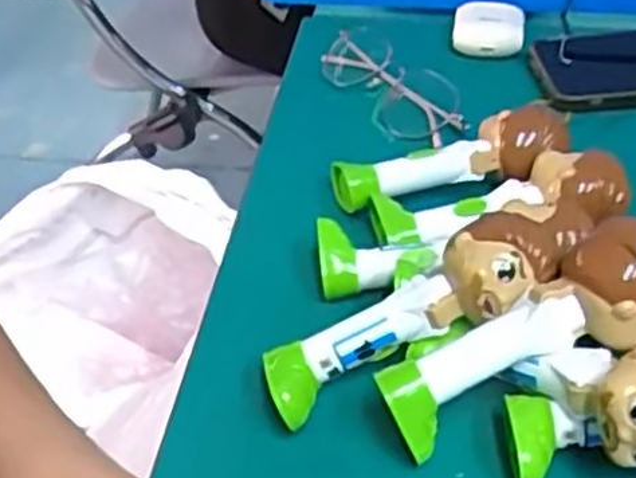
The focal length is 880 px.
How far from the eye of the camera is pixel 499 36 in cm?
58.1

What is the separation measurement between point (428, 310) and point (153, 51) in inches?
50.90

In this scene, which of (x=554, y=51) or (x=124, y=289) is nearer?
(x=554, y=51)

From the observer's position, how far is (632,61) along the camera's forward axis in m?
0.647

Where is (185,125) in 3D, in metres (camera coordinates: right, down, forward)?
(-0.174, -0.150, 1.160)

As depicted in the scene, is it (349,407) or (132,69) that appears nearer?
(349,407)

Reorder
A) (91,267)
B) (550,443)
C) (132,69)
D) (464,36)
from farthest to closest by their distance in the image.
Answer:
1. (132,69)
2. (91,267)
3. (464,36)
4. (550,443)

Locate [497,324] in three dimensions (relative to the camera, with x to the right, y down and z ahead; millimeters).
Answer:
(68, 32, 333)

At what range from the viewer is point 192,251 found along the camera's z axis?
102.5cm

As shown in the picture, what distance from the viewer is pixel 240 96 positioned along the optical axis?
1.226m

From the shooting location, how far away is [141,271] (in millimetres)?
1022

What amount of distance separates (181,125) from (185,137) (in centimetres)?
2.1

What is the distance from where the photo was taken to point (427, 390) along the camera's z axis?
32.6 centimetres

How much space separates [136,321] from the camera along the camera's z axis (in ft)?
3.512

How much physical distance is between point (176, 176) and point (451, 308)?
559mm

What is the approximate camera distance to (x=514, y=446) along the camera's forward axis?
0.321 meters

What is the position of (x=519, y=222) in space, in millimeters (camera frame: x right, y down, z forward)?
(80, -7, 345)

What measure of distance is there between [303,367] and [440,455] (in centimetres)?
6.3

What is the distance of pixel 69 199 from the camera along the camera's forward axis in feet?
2.985

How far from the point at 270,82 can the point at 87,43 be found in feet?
3.562

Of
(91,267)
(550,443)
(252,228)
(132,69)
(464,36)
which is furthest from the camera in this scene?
(132,69)

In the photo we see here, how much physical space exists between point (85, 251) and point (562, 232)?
725mm
